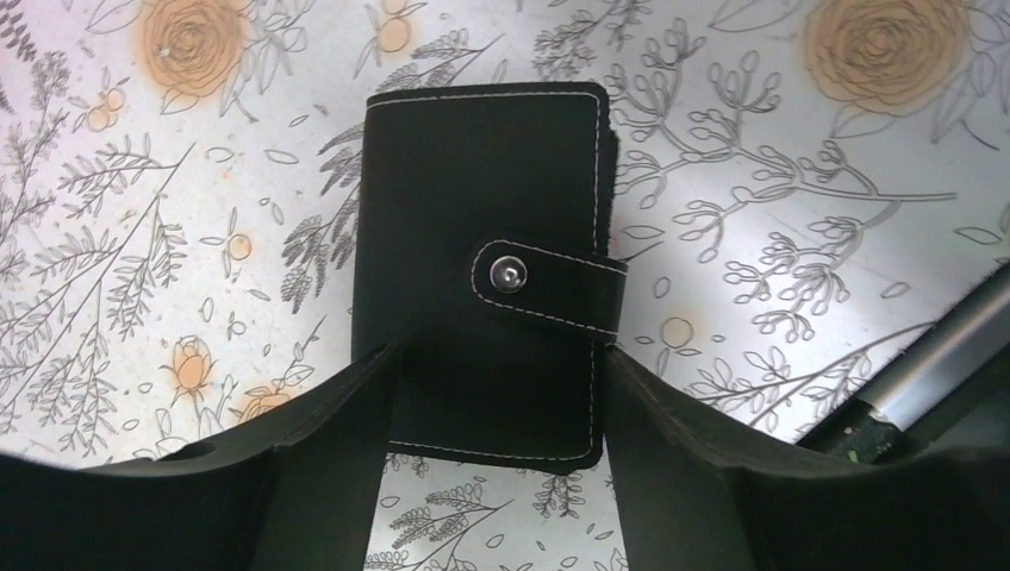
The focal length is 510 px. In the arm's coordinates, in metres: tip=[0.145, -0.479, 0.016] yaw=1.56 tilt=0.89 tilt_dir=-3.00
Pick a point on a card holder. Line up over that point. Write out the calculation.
Card holder: at (488, 280)
Spot straight below the gripper: (500, 355)
Offset right in the picture ≈ 0.000 m
Offset up in the picture ≈ 0.021 m
Picture right, in the arm's axes = (cos(yaw), sin(yaw)) = (cos(1.56), sin(1.56)) = (0.011, 1.000)
Picture up, in the arm's axes = (-sin(yaw), cos(yaw)) = (-1.000, 0.011)
Move = offset right × picture right + offset up × picture up = 0.000 × (0.011, 1.000) + 0.021 × (-1.000, 0.011) = (-0.021, 0.000) m
Goal = tip + move = (0.145, -0.479) + (-0.021, 0.000) = (0.124, -0.479) m
Distance to move = √((-0.021)² + 0.000²) = 0.021 m
Lined up before the move (within 0.02 m)? 0.021 ≥ 0.02, so no
